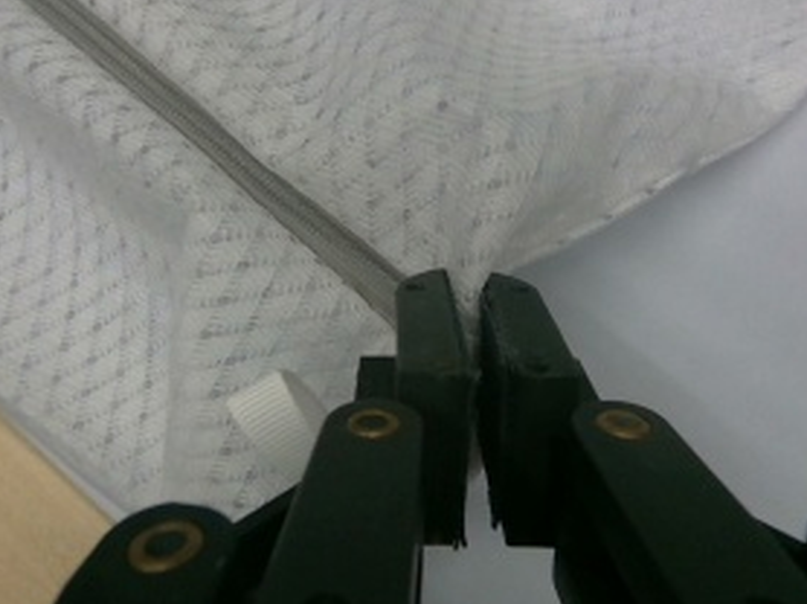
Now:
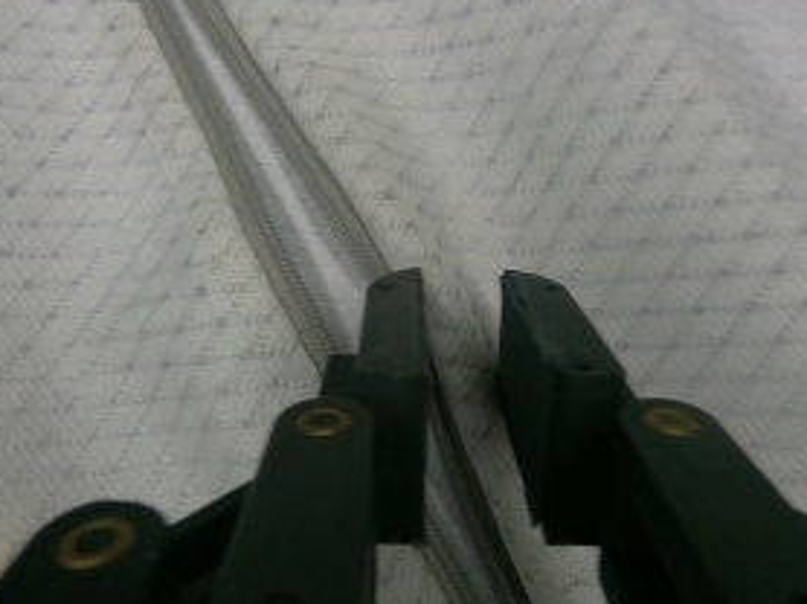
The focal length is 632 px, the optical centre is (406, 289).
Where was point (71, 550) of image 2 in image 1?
on the gripper
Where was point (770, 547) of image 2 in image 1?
on the gripper
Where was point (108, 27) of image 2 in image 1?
out of view
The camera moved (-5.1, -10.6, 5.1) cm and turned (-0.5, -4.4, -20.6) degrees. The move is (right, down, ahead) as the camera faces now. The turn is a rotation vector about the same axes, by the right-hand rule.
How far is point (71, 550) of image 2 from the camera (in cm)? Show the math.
Match in image 1: it moves with the camera, so can't triangulate
Depth by eye ~ 5.7 cm
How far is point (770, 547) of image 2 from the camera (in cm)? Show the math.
Match in image 1: it moves with the camera, so can't triangulate
Depth by eye ~ 5.3 cm
